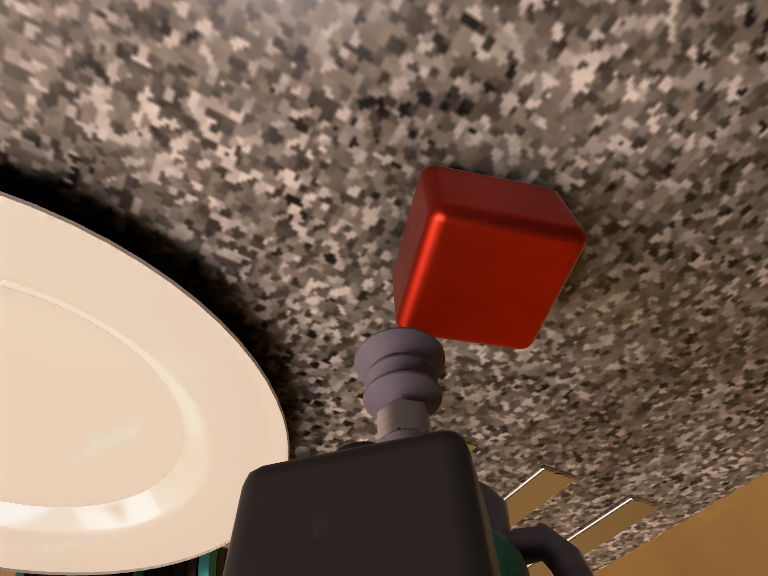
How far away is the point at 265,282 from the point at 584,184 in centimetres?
12.3

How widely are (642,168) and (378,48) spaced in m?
0.098

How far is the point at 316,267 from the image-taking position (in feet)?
0.617

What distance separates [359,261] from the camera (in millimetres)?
187

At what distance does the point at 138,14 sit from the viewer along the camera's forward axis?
0.136 m

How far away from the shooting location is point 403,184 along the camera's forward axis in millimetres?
169

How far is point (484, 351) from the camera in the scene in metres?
0.218

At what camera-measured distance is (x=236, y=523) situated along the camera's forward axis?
6.2 cm

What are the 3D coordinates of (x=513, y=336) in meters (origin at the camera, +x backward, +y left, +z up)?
(-0.165, -0.044, -0.016)

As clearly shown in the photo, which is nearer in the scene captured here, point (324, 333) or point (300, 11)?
point (300, 11)

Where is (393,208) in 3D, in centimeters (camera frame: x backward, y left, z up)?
(-17.4, -0.3, 2.8)

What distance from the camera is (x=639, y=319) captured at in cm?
20.9

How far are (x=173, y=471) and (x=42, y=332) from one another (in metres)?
0.100

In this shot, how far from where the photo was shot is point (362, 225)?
17.8 cm

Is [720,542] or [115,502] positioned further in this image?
[720,542]

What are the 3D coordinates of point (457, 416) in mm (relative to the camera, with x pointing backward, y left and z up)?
(-244, -37, -64)

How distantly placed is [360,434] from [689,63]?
0.671 ft

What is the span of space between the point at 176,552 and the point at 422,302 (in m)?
0.235

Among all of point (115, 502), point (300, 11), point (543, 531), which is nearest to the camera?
point (543, 531)

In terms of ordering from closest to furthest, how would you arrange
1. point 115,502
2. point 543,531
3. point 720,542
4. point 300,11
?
point 543,531, point 300,11, point 115,502, point 720,542

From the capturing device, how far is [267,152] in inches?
6.31

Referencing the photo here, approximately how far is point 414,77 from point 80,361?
0.580 feet
